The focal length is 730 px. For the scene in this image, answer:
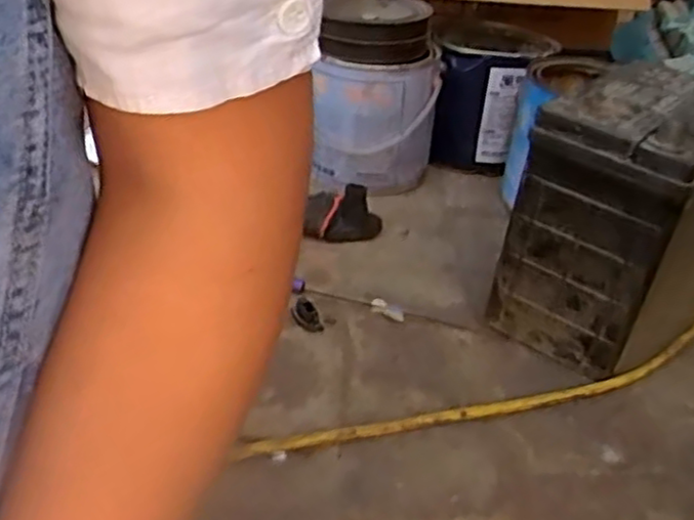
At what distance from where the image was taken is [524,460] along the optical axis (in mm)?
513

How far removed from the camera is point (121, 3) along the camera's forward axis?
17.3cm

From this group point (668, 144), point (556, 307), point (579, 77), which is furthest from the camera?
point (579, 77)

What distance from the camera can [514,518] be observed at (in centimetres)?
46.6

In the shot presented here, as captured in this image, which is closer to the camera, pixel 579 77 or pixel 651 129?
pixel 651 129

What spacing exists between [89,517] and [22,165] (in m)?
0.106

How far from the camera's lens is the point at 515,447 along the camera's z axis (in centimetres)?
52.2

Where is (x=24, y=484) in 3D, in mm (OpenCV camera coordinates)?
(-98, 69, 225)

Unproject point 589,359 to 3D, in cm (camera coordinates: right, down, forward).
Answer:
(19.7, 8.1, 58.5)

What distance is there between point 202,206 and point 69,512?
0.331 ft

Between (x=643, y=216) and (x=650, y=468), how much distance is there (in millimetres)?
179

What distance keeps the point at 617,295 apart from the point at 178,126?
0.433 m

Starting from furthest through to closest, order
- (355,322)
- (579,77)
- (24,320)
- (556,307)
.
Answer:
(579,77) > (355,322) > (556,307) > (24,320)

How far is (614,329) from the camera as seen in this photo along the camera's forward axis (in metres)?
0.559

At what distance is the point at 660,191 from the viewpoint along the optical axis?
49.5 cm

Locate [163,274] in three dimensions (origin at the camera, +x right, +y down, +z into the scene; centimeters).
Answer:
(-5.3, 0.4, 21.3)

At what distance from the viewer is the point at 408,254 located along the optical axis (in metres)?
0.766

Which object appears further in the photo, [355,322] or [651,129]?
[355,322]

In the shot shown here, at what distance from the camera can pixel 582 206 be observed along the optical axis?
54.1 cm

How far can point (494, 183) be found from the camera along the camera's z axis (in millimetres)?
899

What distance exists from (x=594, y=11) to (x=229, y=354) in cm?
89.1

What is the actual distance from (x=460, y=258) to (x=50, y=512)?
0.578m

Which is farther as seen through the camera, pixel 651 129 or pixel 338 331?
pixel 338 331
